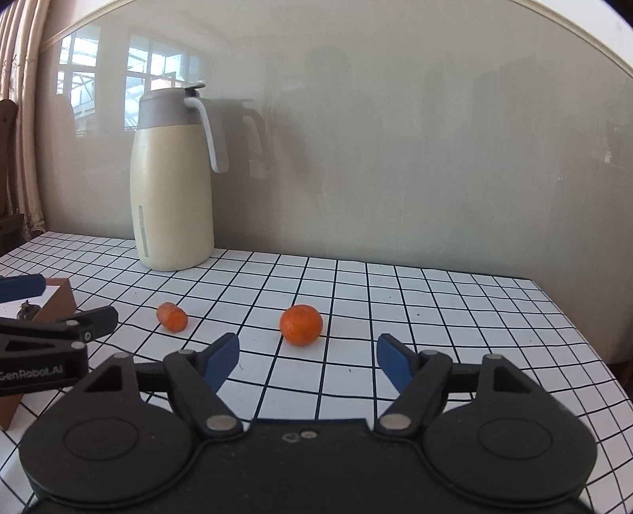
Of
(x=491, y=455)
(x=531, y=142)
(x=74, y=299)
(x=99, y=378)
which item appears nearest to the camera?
(x=491, y=455)

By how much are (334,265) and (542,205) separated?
1.405 ft

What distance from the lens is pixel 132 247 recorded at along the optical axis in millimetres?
503

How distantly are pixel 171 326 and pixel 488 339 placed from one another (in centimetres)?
37.3

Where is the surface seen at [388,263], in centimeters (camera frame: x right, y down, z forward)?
(14.3, -1.0, 52.3)

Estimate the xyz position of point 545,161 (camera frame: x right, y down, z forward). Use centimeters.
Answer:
(44.3, -20.2, 39.4)

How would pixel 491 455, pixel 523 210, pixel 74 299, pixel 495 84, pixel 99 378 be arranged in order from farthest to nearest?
pixel 523 210, pixel 495 84, pixel 74 299, pixel 99 378, pixel 491 455

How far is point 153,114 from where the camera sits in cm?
33.5

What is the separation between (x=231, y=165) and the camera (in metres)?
0.49

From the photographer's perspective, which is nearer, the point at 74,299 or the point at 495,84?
the point at 74,299

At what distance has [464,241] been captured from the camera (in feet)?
1.59

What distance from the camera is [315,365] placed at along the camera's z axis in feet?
0.90

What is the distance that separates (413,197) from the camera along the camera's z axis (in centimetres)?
46.9

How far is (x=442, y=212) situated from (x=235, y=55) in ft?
1.50

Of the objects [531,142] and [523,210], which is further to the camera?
[523,210]

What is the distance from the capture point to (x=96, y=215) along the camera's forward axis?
57.2 centimetres

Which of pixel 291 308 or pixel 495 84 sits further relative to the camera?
pixel 495 84

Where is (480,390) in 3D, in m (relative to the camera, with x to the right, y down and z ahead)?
(0.047, 0.033, 0.066)

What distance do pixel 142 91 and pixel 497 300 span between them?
75.2cm

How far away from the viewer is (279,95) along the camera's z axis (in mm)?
430

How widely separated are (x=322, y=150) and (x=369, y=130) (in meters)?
0.09

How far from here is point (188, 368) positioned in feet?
0.26

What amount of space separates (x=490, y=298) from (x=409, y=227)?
0.610ft
